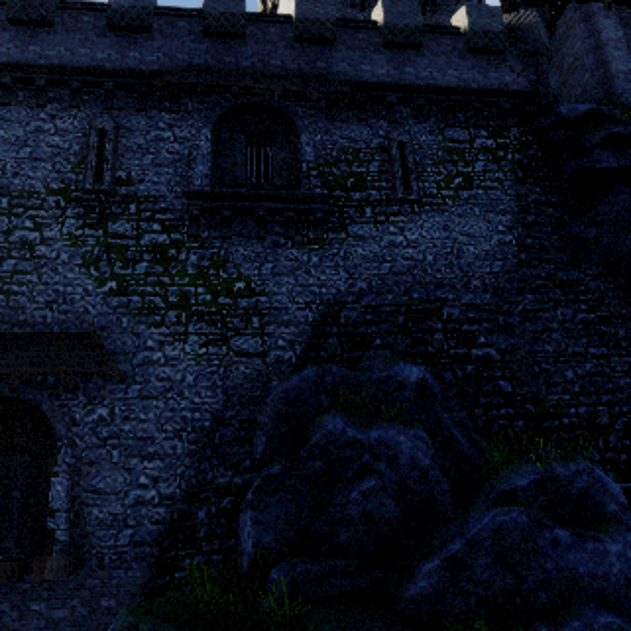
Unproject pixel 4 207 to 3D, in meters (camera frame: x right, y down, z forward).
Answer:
(-8.78, -3.09, 17.60)

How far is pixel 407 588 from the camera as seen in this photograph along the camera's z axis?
36.3 ft

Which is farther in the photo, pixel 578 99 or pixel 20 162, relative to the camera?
pixel 578 99

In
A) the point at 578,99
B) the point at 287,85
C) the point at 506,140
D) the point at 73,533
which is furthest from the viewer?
the point at 578,99

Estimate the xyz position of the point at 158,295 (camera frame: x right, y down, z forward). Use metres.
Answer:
(-4.35, -0.58, 17.31)

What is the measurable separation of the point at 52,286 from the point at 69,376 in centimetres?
262

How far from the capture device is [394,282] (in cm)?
1849

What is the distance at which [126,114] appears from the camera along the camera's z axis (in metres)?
19.2

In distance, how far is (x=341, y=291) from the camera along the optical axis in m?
18.1

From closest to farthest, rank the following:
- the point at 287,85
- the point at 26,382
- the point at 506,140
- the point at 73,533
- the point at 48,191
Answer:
the point at 73,533 → the point at 26,382 → the point at 48,191 → the point at 287,85 → the point at 506,140

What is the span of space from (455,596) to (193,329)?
957cm

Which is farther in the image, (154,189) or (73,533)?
(154,189)

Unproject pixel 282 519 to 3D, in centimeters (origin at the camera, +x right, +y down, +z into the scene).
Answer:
(-67, 403, 1265)

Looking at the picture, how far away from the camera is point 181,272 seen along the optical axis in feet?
57.9

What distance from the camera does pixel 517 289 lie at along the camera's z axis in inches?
747

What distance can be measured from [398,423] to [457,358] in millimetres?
4768

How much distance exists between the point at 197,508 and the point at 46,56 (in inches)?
564

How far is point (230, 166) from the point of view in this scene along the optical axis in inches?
770

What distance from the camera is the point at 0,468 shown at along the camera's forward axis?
803 inches

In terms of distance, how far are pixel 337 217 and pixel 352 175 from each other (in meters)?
1.61

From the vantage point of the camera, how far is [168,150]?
19.0 meters

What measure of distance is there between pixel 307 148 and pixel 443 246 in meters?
5.20

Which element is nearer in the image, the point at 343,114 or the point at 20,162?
the point at 20,162
